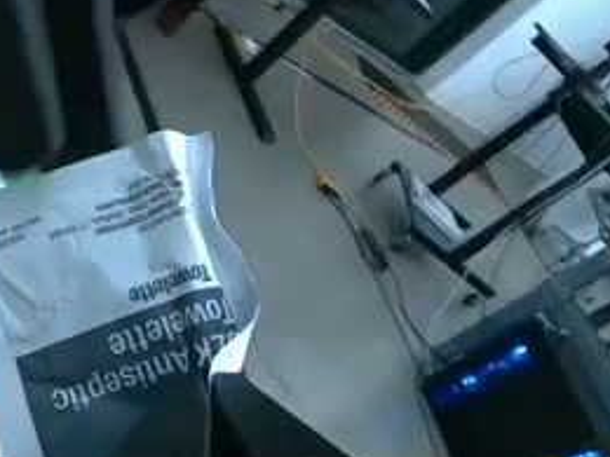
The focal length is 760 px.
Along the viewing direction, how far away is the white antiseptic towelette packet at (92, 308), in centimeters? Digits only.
10.8
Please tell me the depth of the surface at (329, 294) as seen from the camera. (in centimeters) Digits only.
284.8
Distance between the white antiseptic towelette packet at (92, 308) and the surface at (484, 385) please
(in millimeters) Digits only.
2871
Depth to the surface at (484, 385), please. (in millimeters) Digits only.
2852
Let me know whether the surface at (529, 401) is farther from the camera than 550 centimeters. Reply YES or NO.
NO.
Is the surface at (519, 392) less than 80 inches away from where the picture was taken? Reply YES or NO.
NO.
